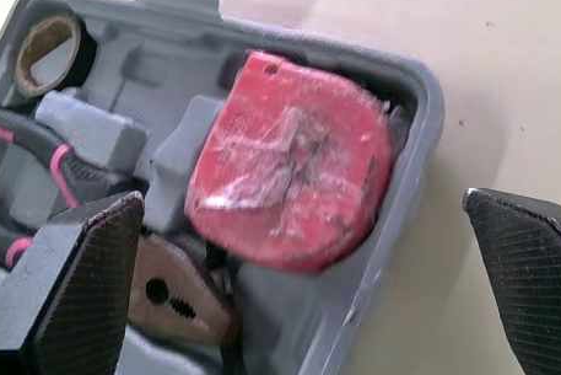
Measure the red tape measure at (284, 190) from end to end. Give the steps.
Physical size ~ 5.4 cm
Opposite edges: (258, 263), (328, 73)
Apparent size = sqrt((328 - 258)**2 + (263 - 73)**2) = 202 px
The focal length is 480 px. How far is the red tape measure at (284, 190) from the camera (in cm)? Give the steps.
Depth = focal length * physical size / apparent size = 480 * 5.4 / 202 = 12.8 cm
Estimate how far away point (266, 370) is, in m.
0.132
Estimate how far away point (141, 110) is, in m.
0.182
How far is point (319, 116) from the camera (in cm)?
12.7
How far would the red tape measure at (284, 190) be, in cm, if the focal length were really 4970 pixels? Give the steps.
Depth = focal length * physical size / apparent size = 4970 * 5.4 / 202 = 132.9 cm
